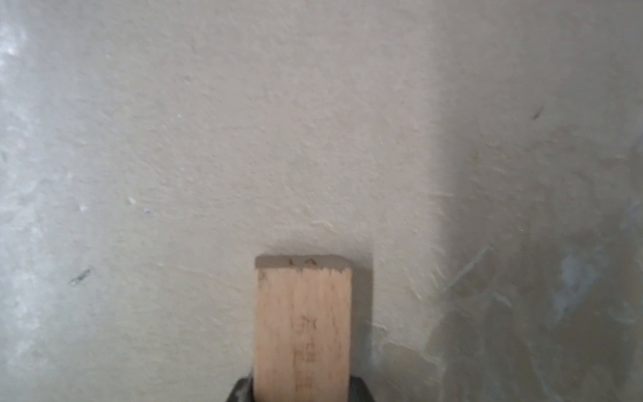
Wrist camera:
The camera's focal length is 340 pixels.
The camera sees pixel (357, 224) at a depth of 3.9 inches.
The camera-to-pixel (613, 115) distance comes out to 4.5 inches.
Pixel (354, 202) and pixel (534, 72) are 2.7 inches apart.
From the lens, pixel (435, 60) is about 4.0 inches away.
